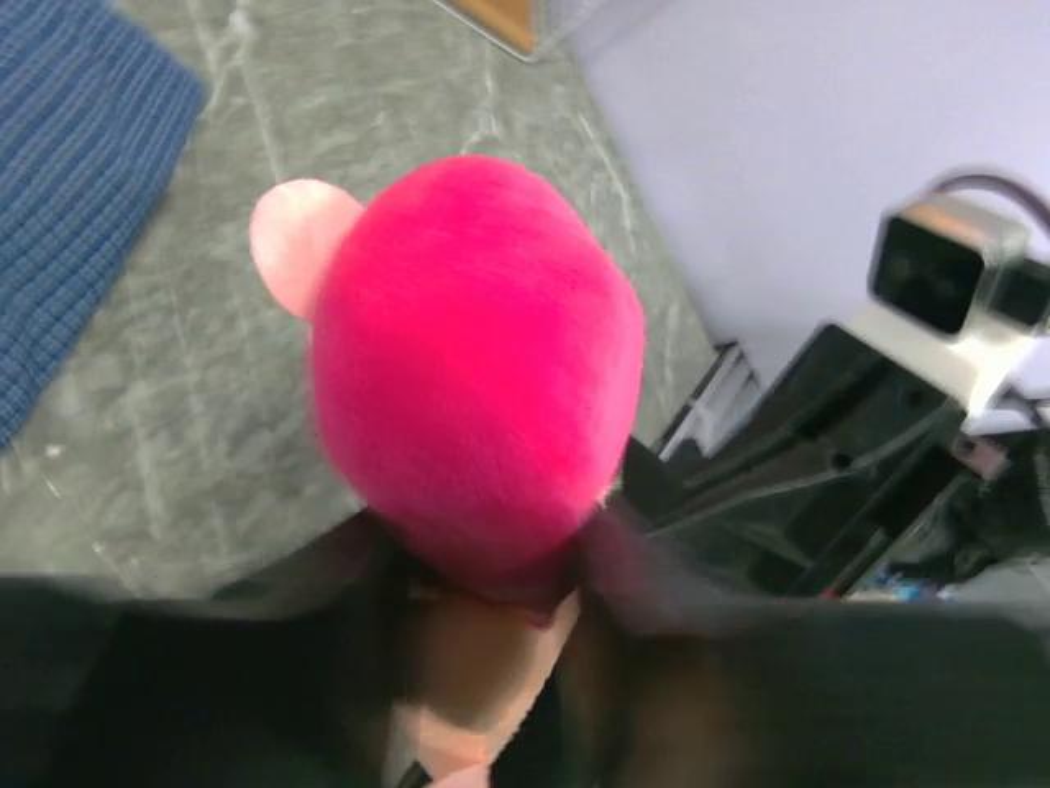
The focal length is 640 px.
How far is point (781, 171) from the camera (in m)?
0.659
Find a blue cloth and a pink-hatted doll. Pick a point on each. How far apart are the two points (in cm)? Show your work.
Blue cloth: at (100, 107), depth ≈ 30.2 cm
Pink-hatted doll: at (479, 332), depth ≈ 9.1 cm
Offset across the image ≈ 23.4 cm
Depth offset = 30.2 - 9.1 = 21.1 cm
Total distance = √(offset across the image² + depth offset²) = √(23.4² + 21.1²) = 31.5 cm
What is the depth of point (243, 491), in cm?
34.2
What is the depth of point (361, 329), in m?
0.092
